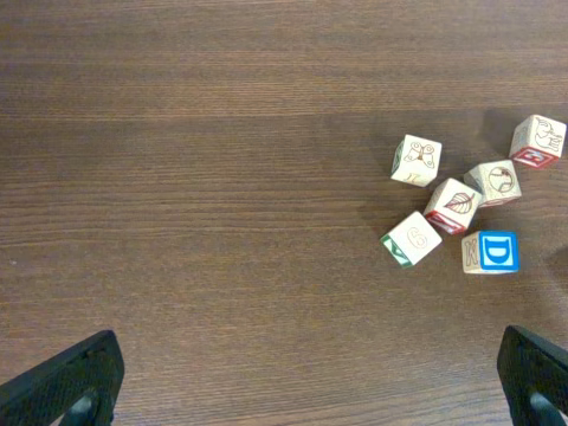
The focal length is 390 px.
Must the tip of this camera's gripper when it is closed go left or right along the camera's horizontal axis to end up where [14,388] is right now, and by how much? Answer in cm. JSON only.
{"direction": "left", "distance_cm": 5.2}

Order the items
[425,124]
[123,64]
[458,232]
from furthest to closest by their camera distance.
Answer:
1. [123,64]
2. [425,124]
3. [458,232]

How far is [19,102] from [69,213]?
0.12m

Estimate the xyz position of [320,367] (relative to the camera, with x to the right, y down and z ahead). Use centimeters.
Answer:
(2.8, 11.9, 29.3)

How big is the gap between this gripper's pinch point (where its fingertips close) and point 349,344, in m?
0.22

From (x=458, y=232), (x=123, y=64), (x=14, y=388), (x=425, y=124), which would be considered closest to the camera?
(x=14, y=388)

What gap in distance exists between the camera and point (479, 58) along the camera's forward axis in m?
0.35

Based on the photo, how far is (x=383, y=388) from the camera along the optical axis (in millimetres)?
288

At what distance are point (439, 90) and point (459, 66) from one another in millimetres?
34

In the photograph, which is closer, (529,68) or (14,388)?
(14,388)

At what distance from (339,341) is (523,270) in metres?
0.17

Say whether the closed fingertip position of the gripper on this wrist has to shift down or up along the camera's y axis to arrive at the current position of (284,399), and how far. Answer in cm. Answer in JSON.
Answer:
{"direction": "down", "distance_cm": 10.6}

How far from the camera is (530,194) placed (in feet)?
1.05

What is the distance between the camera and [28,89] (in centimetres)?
35.8

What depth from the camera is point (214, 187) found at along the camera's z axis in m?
0.33

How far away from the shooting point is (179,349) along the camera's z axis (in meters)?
0.30

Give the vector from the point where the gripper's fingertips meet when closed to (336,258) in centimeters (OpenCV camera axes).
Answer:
(3.7, 0.3, 21.8)

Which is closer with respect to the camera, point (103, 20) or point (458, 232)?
point (458, 232)

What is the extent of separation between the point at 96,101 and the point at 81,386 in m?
0.33

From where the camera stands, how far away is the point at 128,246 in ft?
1.05

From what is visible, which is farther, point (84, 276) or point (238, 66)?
point (238, 66)

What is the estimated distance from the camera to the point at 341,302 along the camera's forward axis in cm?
30.4

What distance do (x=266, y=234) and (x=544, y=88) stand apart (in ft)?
0.97

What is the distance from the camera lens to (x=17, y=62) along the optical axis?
14.36 inches

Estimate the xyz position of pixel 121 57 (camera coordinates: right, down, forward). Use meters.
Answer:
(-0.148, -0.143, 0.363)

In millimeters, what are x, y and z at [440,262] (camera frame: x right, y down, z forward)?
(130, 41, 309)

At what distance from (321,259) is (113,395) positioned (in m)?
0.23
